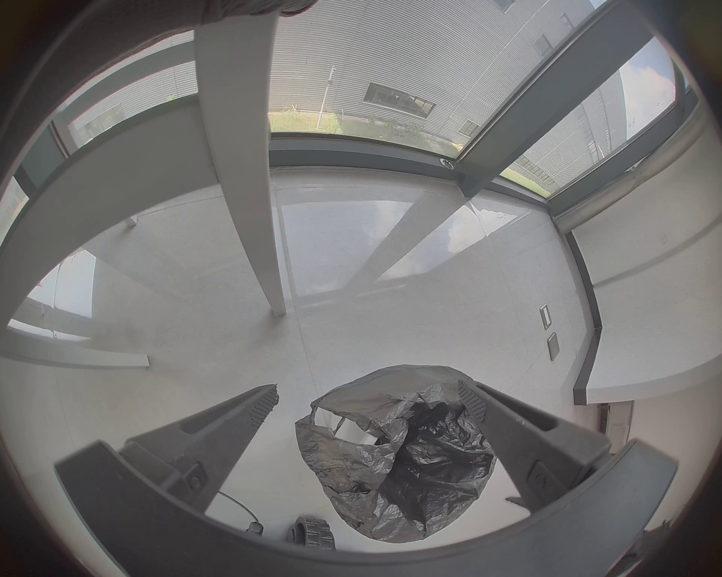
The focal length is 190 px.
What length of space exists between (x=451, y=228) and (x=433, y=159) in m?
0.305

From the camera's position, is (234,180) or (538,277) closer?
(234,180)

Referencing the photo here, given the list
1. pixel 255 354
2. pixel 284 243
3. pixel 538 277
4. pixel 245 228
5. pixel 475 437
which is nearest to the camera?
pixel 245 228

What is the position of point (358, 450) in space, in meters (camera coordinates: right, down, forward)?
(-0.003, 0.155, 0.154)

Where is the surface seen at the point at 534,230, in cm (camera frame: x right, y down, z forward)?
(118.6, -41.1, 102.5)

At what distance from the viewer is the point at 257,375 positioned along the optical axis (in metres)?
0.341

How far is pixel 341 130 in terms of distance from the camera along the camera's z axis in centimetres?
51.5

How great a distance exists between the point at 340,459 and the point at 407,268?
1.533 ft

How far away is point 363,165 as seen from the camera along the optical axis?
579 millimetres

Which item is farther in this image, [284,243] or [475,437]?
[284,243]

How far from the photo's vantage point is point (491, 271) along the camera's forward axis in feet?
2.223

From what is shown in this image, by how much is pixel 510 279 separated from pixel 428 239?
0.457m

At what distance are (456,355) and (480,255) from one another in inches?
16.10

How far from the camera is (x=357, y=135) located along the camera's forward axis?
0.544 metres

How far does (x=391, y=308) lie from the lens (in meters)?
0.482

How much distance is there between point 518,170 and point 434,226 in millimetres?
910

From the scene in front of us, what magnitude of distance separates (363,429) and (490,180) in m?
0.968

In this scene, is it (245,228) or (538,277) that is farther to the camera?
(538,277)

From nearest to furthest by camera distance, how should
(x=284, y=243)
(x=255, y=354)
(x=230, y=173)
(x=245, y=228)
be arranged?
(x=230, y=173) < (x=245, y=228) < (x=255, y=354) < (x=284, y=243)

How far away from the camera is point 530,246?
911 millimetres

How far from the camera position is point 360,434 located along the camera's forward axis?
16.6 centimetres

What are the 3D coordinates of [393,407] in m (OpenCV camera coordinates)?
(0.033, 0.120, 0.178)

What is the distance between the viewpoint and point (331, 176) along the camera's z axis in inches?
21.37
